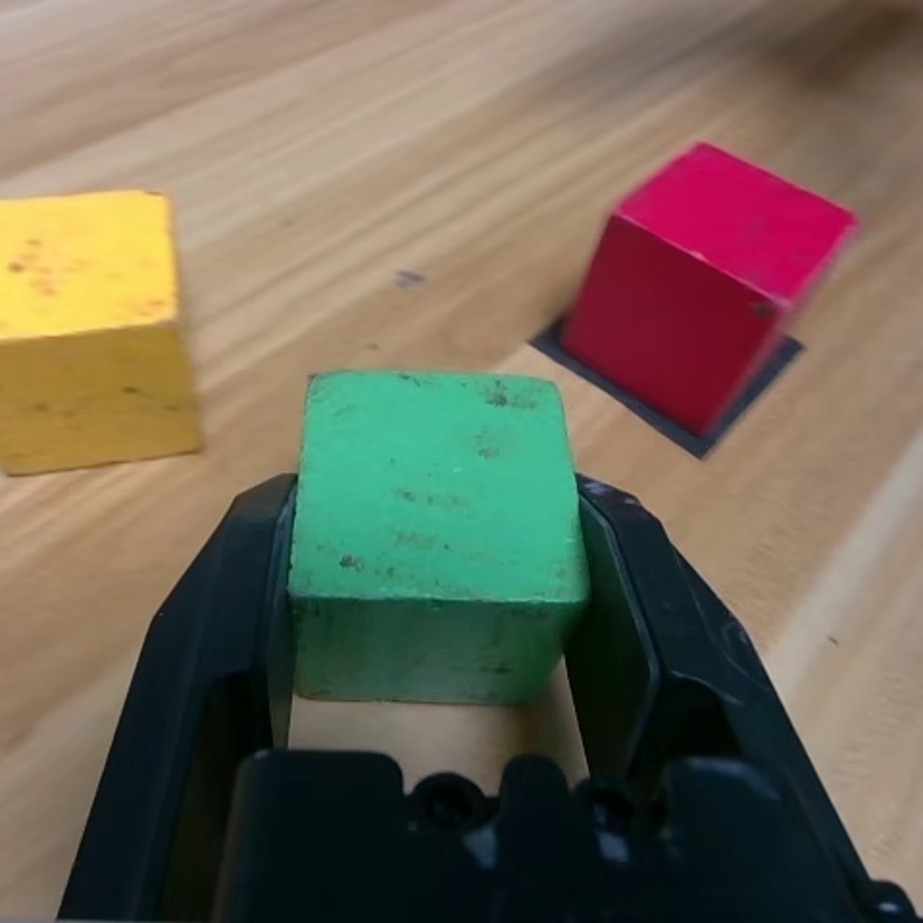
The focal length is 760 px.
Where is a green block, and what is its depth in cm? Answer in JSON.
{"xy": [439, 585], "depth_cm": 9.7}
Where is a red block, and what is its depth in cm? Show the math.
Pixel: (708, 260)
Endpoints: (624, 387), (765, 171)
Size in pixels = √((765 − 624)² + (387 − 171)²) = 258 px
Physical size ≈ 5.3 cm
Distance = focal length × physical size / size in pixels = 760 × 5.3 / 258 = 15.6 cm
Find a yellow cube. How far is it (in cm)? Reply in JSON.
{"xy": [58, 337], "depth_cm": 12.3}
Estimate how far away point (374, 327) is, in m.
0.181
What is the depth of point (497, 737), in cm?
12.2
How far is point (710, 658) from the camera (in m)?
0.080
